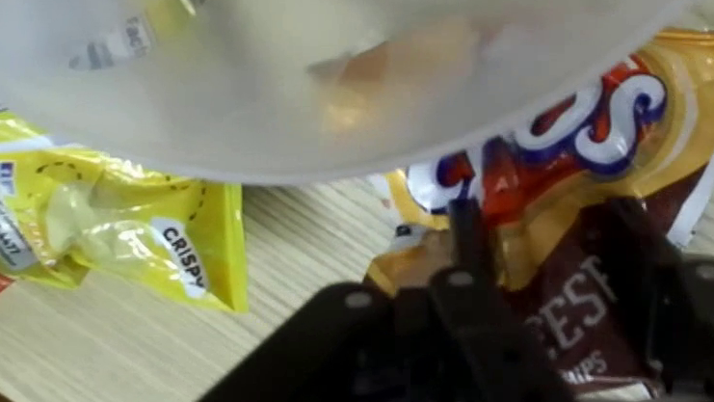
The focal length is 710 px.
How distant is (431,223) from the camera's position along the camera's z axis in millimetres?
174

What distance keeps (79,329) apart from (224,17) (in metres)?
0.147

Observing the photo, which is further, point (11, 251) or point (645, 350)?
point (11, 251)

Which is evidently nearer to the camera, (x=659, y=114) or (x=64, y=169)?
(x=659, y=114)

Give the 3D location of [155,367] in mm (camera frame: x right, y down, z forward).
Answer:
(-72, 60, 266)

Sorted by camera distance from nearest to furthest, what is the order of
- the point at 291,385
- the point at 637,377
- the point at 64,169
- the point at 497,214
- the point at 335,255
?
the point at 291,385 < the point at 637,377 < the point at 497,214 < the point at 64,169 < the point at 335,255

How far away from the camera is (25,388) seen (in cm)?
29.1

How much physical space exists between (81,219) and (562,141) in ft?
0.428

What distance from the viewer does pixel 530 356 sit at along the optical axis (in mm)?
97

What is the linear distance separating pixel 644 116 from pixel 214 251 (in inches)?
4.68

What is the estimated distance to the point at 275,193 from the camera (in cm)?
22.8

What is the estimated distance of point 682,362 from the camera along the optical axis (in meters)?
0.117

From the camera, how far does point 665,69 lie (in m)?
0.149

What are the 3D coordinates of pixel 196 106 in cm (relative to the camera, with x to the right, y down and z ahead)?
(-3.5, -2.1, 15.7)

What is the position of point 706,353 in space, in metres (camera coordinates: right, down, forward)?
(0.051, 0.022, 0.100)

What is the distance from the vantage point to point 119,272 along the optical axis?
20.9 centimetres

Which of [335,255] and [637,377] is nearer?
[637,377]

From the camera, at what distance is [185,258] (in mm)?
200

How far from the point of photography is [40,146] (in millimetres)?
197

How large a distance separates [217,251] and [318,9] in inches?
2.85

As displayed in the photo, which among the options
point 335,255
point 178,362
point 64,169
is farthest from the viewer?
point 178,362

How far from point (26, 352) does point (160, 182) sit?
5.03 inches

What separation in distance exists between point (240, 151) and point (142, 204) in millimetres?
66
